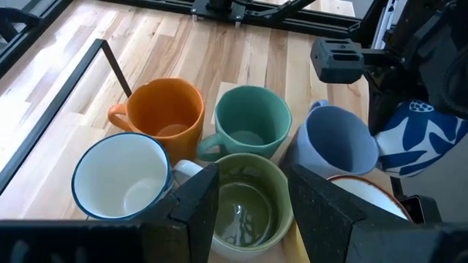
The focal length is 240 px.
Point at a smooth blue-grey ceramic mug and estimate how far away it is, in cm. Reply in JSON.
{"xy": [332, 147], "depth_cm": 31.6}
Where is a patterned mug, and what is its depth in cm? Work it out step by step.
Pixel: (423, 132)
Endpoints: (389, 119), (440, 157)
Span in pixels = sqrt((440 - 389)^2 + (157 - 119)^2) = 64 px
Physical span: about 6.2 cm
Depth = focal length * physical span / span in pixels = 240 * 6.2 / 64 = 23.2 cm
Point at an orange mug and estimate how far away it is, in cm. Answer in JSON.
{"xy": [163, 109], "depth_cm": 31.2}
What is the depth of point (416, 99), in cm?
22.3
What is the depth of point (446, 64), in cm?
17.3
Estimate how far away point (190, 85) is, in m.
0.287
